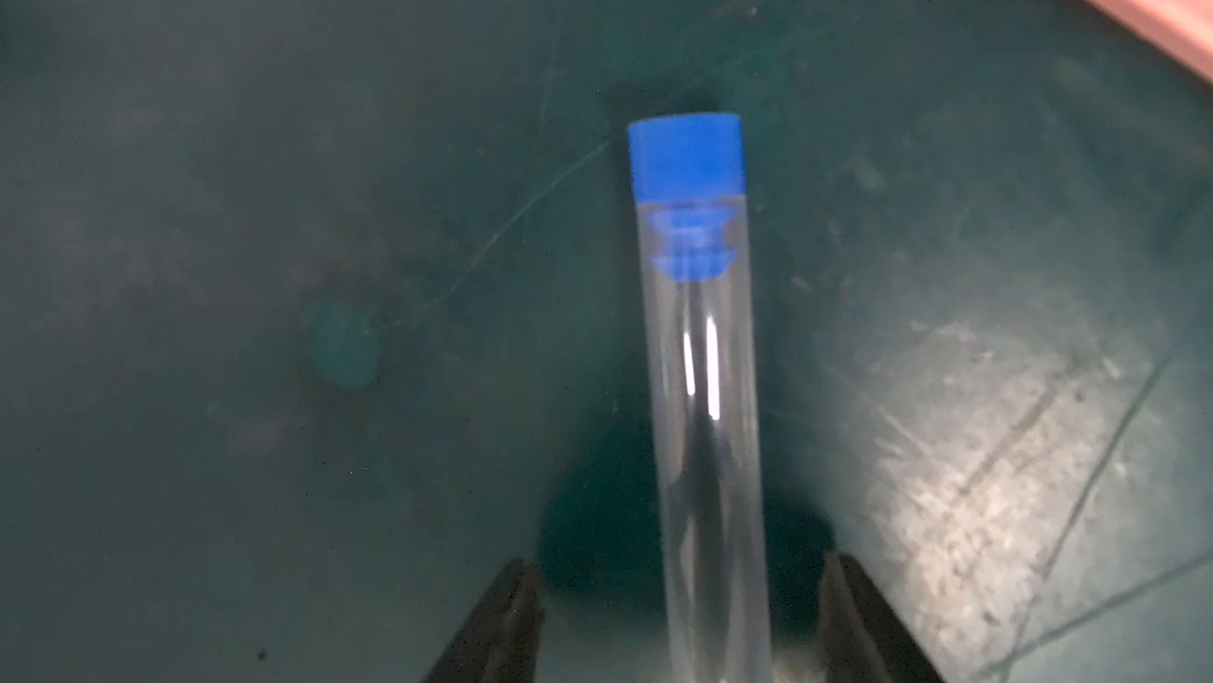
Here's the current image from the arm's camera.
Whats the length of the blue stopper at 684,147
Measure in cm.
Around 1.5 cm long.
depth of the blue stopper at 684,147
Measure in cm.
Somewhere near 8.3 cm.
